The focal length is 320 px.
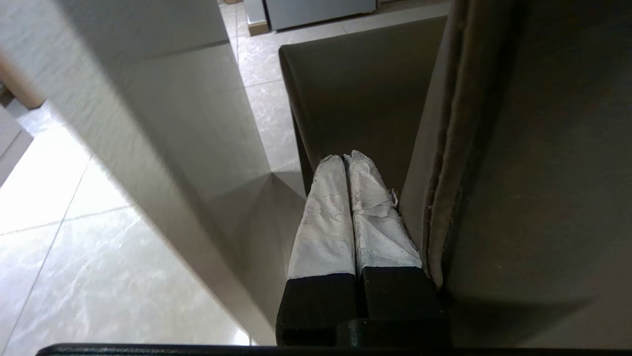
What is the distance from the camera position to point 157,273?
878 millimetres

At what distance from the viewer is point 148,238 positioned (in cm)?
95.9

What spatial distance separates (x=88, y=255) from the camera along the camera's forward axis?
94.3cm

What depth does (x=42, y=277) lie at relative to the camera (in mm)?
912

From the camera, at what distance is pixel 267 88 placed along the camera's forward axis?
1.414 m

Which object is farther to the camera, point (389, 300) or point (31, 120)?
point (31, 120)

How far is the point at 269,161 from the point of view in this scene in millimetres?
1093

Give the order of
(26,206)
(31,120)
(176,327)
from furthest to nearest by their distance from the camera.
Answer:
(31,120) > (26,206) > (176,327)

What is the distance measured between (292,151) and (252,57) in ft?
2.574

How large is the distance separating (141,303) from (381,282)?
0.928 metres

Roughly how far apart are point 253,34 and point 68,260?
4.712 ft

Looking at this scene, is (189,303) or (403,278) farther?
(189,303)

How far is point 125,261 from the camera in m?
0.914

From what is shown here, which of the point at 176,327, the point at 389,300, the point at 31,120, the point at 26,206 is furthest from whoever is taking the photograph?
the point at 31,120

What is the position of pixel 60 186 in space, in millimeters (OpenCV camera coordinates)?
(-938, 21, 1158)

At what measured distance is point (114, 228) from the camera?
1.002 meters

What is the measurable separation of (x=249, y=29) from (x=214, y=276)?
1.806 metres

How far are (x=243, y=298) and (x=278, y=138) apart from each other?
0.850 metres

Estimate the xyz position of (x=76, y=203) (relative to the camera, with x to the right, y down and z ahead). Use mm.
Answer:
(-830, 78, 1095)

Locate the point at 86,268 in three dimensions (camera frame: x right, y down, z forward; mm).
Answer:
(-666, 253, 914)

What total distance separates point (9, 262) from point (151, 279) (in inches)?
19.52

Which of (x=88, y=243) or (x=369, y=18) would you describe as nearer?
(x=88, y=243)

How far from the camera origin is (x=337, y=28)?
1.694 meters
